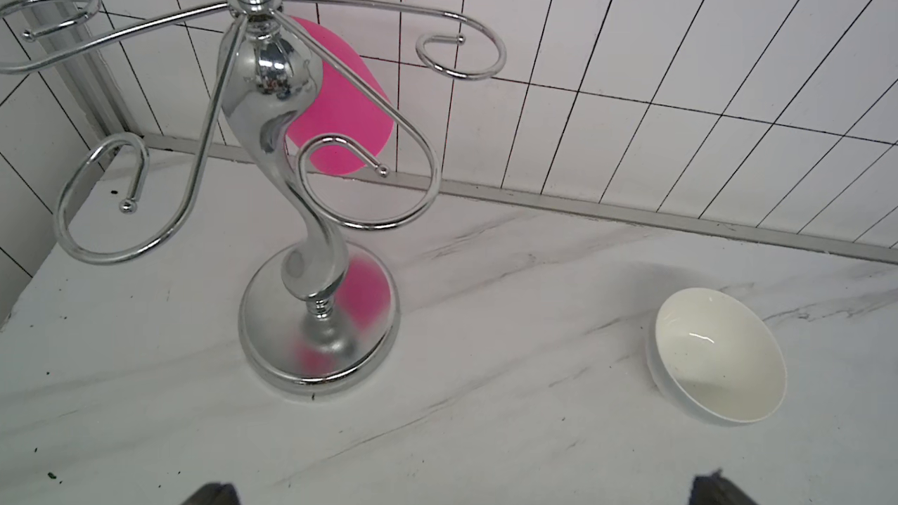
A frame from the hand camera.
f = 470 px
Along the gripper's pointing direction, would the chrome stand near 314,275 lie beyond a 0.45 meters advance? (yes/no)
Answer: No.
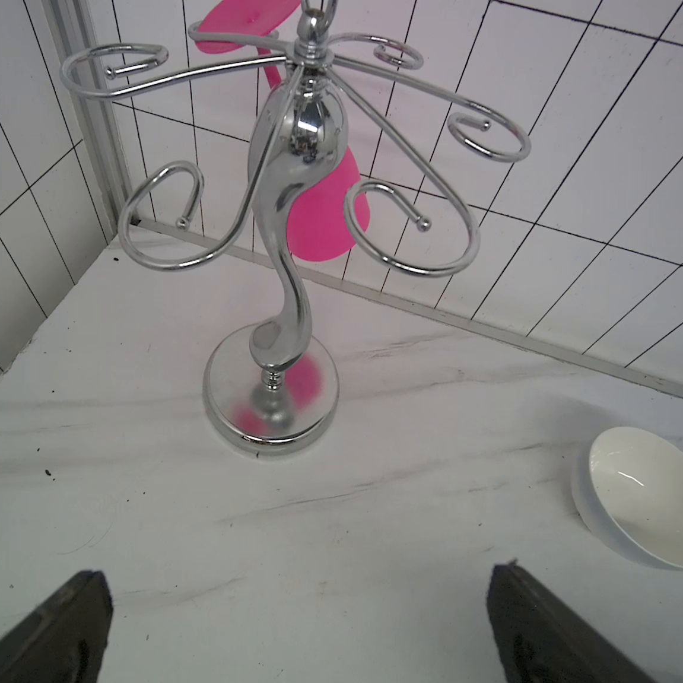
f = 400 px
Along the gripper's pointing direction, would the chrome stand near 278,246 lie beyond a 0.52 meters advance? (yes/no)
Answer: No.
